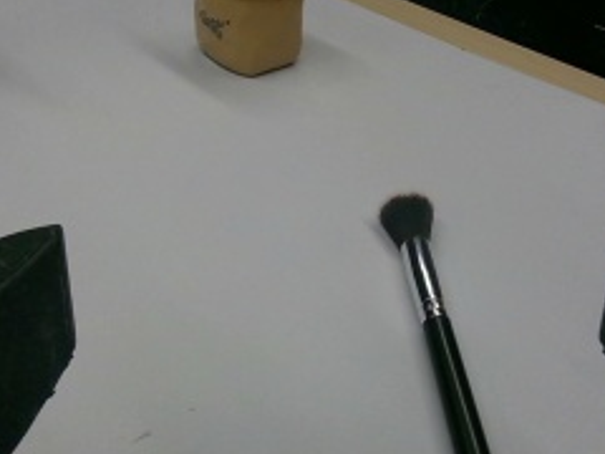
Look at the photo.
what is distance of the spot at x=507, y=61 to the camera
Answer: 49.1 cm.
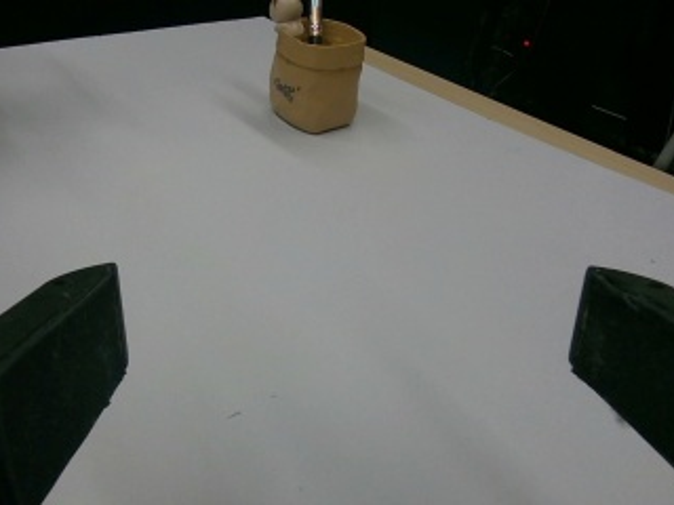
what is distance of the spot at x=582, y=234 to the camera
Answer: 33.5 cm.
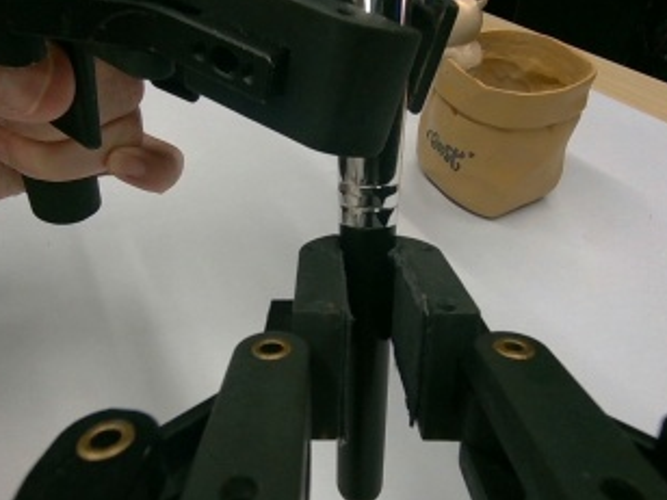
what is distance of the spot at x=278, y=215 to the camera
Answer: 27.3 cm.
